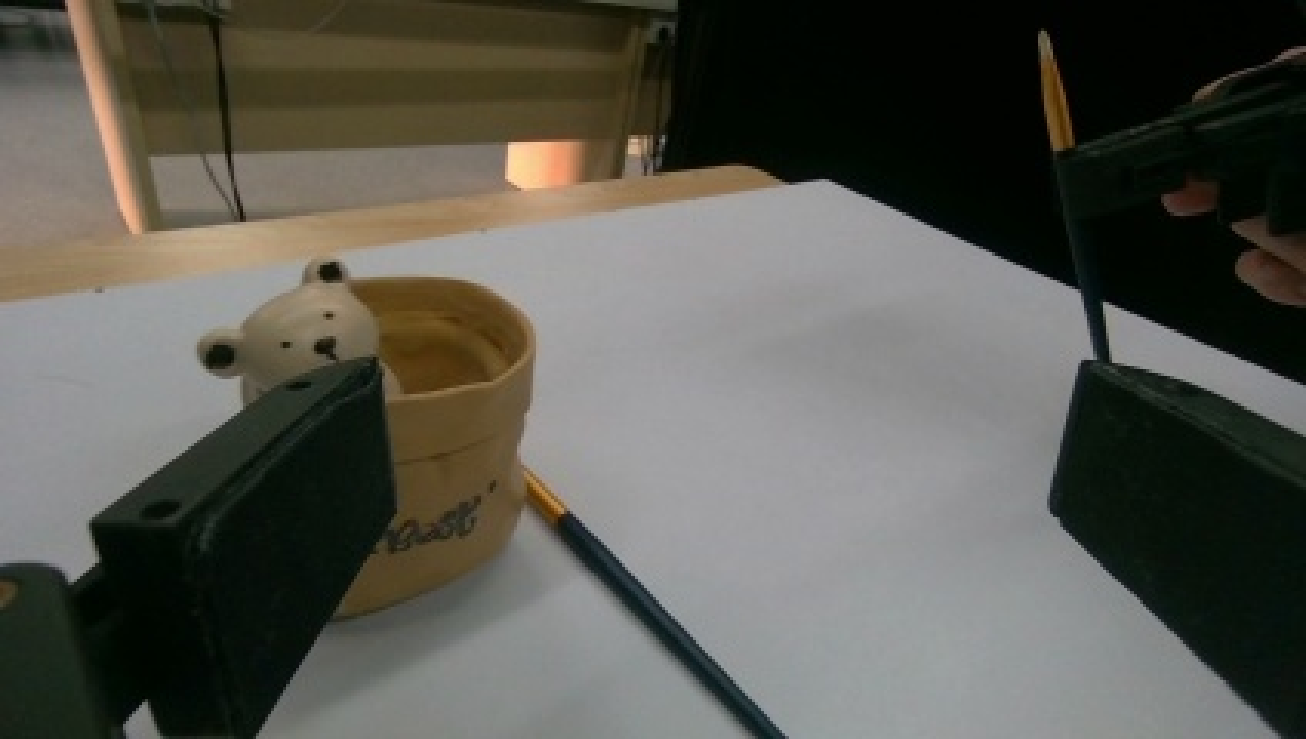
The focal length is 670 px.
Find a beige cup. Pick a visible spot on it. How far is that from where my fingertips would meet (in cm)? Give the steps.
Where the fingertips would meet: pixel (713, 407), depth ~ 11.2 cm
Beige cup: pixel (454, 331), depth ~ 21.8 cm
Ahead = object depth - fingertip depth = 21.8 - 11.2 = 10.6 cm
Right of the fingertips ~ -7.4 cm
Down from the fingertips ~ -1.9 cm
Total distance = sqrt(ahead**2 + right**2 + down**2) = sqrt(10.6**2 + (-7.4)**2 + (-1.9)**2) = 13.1 cm
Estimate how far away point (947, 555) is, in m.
0.259
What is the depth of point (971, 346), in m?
0.416
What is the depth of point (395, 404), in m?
0.159
